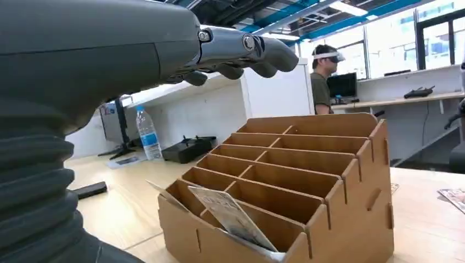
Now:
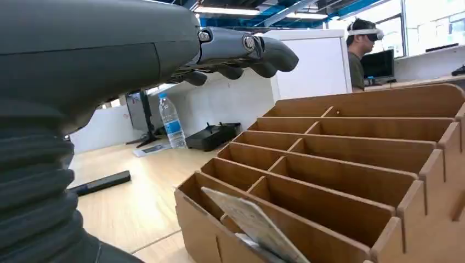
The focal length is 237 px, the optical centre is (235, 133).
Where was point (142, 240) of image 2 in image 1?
[124, 243]
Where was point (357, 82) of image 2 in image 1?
[324, 101]
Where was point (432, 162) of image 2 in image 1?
[350, 167]
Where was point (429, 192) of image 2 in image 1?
[348, 188]
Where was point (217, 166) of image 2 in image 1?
[196, 174]
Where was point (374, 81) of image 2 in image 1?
[340, 100]
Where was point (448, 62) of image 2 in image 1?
[401, 86]
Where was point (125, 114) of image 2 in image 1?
[99, 125]
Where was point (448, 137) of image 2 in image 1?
[362, 150]
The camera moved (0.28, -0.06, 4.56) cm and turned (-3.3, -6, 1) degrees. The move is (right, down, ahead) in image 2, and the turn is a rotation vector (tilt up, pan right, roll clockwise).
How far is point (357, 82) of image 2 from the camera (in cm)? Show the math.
Same point in image 1: (324, 101)
Lens distortion: small
With the camera's turn undone = (324, 101) rotated by (3.3, 6, -1) degrees = (354, 83)
Shift in x = 354 - 357 = -3 px, too small to triangulate
Estimated depth ≈ 157.4 cm
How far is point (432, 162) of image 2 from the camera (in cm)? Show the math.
Same point in image 1: (350, 167)
Lens distortion: small
With the camera's turn undone = (350, 167) rotated by (3.3, 6, -1) degrees = (382, 152)
Shift in x = 382 - 432 = -50 px
Pixels from centre = 382 - 235 = 147 px
Depth = (focal length × move right - pixels from centre × move ahead) / shift = (237 × 0.28 - 147 × 4.56) / (-50) = (66.36 - 670.32) / (-50) = -603.96 / (-50) = 12.1 cm
